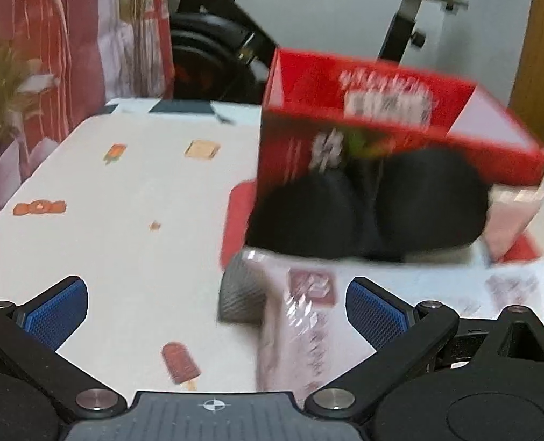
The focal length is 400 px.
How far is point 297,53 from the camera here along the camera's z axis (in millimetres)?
520

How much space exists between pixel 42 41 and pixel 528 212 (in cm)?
59.4

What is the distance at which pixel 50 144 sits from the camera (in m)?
0.486

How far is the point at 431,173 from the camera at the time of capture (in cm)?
33.1

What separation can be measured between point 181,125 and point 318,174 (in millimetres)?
296

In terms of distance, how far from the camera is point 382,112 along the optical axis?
557mm

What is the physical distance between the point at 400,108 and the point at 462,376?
0.542 m

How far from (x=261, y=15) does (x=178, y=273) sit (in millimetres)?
1164

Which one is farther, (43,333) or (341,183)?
(341,183)

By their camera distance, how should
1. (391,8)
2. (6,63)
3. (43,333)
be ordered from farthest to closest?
(391,8)
(6,63)
(43,333)

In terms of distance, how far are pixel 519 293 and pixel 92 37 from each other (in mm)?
656

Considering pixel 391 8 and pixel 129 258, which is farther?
pixel 391 8

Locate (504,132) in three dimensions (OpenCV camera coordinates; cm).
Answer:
(29.8, -10.3, 43.8)

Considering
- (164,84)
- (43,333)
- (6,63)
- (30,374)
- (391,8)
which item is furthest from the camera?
(391,8)

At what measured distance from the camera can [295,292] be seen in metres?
0.263

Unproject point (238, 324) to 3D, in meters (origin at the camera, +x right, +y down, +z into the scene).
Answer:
(-0.026, 0.085, 0.320)

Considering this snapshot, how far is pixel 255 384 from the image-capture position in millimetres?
278

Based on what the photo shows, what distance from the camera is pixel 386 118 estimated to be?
0.561 meters

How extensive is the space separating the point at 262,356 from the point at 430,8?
139.2cm

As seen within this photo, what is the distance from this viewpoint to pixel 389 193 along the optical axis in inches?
13.17

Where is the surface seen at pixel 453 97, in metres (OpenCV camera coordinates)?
(0.275, -0.175, 0.535)

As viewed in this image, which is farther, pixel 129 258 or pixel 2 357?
pixel 129 258

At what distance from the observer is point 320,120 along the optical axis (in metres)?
0.345
